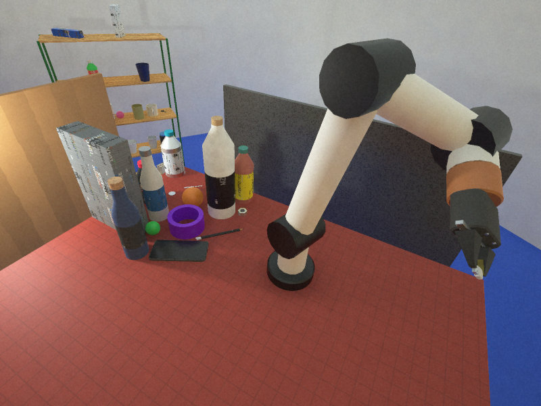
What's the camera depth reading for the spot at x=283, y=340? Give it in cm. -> 62.4 centimetres or so.
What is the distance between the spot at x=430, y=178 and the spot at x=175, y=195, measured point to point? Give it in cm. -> approx 89.5 centimetres
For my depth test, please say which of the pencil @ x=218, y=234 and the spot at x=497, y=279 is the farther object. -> The spot at x=497, y=279.
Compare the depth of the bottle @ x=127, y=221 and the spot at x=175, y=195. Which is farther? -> The farther one is the spot at x=175, y=195.
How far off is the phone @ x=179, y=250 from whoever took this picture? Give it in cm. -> About 79.4 centimetres.
